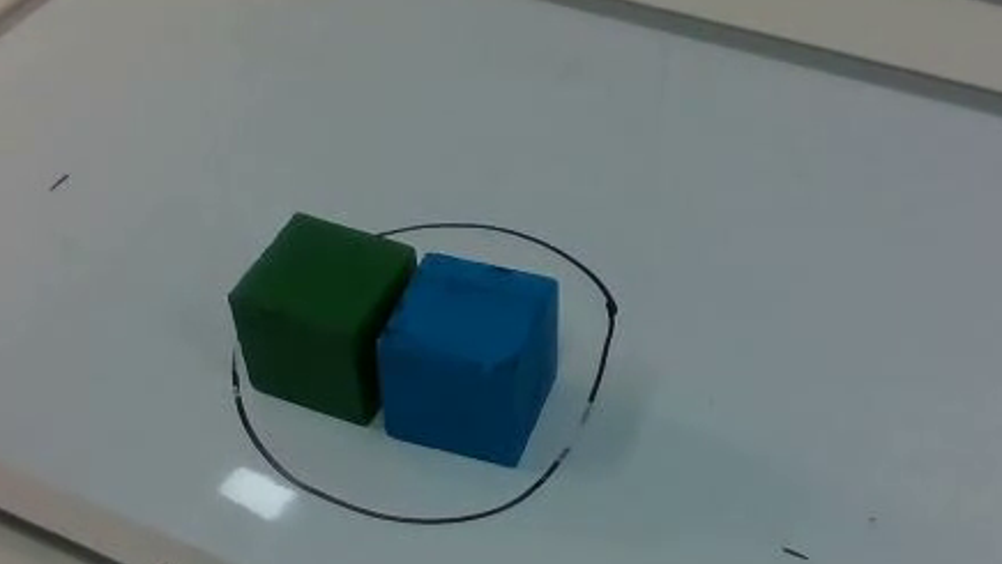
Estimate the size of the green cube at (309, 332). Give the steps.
Actual size ≈ 6.5 cm
Opposite edges: (290, 398), (341, 226)
Apparent size = √((341 − 290)² + (398 − 226)²) = 179 px
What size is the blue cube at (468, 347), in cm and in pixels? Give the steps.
Actual size ≈ 6.7 cm
Opposite edges: (444, 450), (489, 265)
Apparent size = √((489 − 444)² + (450 − 265)²) = 190 px
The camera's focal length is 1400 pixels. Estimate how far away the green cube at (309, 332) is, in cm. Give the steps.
Distance from the camera = focal length × actual size ÷ apparent size = 1400 × 6.5 ÷ 179 = 50.8 cm
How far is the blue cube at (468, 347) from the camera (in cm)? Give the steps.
Distance from the camera = focal length × actual size ÷ apparent size = 1400 × 6.7 ÷ 190 = 49.4 cm
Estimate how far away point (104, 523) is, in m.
0.49
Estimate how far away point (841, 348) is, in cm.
52.6
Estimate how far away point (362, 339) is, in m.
0.48
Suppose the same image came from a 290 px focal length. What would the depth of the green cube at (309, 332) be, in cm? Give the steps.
Distance from the camera = focal length × actual size ÷ apparent size = 290 × 6.5 ÷ 179 = 10.5 cm
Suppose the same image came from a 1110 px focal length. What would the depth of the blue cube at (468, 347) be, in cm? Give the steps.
Distance from the camera = focal length × actual size ÷ apparent size = 1110 × 6.7 ÷ 190 = 39.1 cm
